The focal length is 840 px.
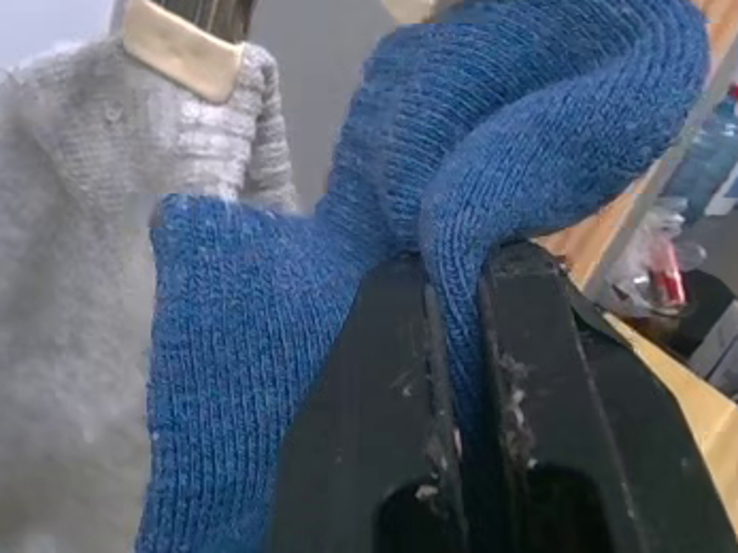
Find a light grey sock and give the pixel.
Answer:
[98, 337]

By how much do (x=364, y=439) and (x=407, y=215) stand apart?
41mm

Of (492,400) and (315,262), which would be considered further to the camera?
(315,262)

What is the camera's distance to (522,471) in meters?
0.064

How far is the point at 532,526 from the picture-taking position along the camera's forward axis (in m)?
0.065

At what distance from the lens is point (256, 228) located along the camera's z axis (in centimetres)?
11.1

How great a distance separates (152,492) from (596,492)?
52 mm

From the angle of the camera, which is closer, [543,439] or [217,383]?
[543,439]

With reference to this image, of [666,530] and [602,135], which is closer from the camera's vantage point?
[666,530]

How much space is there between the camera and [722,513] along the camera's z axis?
0.202ft

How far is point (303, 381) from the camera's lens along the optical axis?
0.310 ft

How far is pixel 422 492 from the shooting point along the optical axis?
0.064 metres

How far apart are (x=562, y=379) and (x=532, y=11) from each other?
0.190ft

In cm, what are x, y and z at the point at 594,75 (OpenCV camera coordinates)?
(2.8, -2.5, 10.2)

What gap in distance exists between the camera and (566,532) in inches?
2.48

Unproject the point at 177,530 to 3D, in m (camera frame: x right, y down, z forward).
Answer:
(-0.020, 0.027, 0.091)

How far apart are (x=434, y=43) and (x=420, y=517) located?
6.9 cm

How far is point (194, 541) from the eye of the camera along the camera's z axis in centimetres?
9.0
